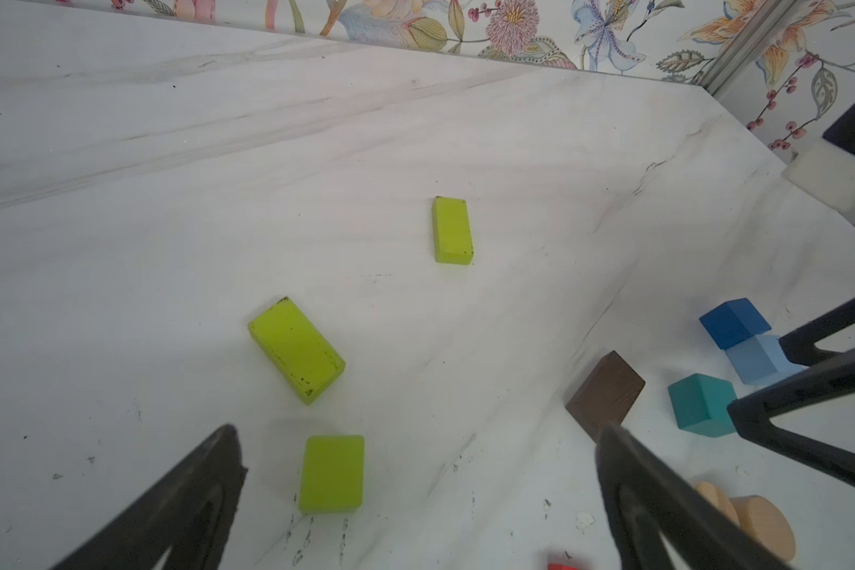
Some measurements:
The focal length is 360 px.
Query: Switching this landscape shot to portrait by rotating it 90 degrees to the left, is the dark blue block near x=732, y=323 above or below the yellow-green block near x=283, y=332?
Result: above
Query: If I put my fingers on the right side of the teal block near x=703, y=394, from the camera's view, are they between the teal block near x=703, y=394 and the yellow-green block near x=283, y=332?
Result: no
